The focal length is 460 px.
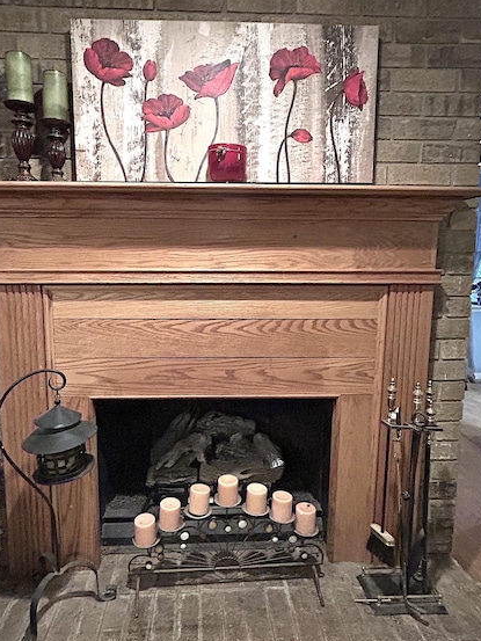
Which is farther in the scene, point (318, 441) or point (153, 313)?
point (318, 441)

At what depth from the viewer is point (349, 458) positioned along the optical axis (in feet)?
5.75

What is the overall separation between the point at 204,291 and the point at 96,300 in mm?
380

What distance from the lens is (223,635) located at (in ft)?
4.78

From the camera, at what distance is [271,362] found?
170 centimetres

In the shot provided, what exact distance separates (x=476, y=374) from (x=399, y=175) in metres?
4.58

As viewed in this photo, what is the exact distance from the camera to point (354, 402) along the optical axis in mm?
1738

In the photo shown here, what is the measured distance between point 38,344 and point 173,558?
0.93m

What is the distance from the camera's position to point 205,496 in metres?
1.70

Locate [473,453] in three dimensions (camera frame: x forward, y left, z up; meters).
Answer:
(3.44, -1.66, -0.95)

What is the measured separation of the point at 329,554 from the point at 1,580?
1229 millimetres

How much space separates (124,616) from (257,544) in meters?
0.52

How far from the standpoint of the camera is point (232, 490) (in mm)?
1739

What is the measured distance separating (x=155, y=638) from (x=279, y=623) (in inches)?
15.6

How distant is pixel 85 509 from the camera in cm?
170

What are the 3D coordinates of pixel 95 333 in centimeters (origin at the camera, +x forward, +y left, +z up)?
(162, 52, -4)

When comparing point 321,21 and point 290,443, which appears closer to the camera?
point 321,21

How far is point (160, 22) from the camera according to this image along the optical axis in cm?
157

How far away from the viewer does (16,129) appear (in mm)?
1524

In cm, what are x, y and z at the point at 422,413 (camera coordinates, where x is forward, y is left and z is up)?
(162, -61, -31)
